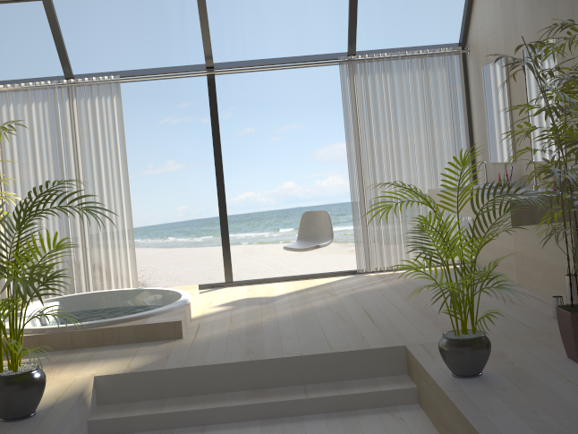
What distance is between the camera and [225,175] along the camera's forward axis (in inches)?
702

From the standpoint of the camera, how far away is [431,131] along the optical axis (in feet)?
24.9

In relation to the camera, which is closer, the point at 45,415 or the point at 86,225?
the point at 45,415

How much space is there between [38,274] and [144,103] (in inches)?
556

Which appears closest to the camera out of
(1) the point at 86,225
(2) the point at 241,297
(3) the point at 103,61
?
(2) the point at 241,297

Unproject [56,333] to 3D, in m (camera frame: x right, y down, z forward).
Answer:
(-1.58, 0.79, 5.45)

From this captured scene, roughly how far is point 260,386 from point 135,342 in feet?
3.86

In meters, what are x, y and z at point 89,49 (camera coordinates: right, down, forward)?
(-4.32, -3.63, 16.98)

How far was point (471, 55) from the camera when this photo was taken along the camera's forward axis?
7438 millimetres

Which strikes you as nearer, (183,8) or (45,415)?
(45,415)

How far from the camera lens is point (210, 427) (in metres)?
4.41

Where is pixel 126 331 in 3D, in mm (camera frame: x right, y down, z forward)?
(-1112, 781, 5479)

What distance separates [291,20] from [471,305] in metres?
14.5

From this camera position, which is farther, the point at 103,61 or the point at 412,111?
the point at 103,61

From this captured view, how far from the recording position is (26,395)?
3.89m

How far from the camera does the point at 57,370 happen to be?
4892 mm

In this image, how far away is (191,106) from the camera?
17648 millimetres

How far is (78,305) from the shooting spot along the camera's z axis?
6.95 meters

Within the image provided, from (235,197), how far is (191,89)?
8.63ft

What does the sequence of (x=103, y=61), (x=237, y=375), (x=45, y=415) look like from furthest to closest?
(x=103, y=61) > (x=237, y=375) > (x=45, y=415)

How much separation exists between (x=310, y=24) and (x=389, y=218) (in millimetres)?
10918

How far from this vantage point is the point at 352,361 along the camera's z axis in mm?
4734

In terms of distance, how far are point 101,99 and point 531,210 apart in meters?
4.16
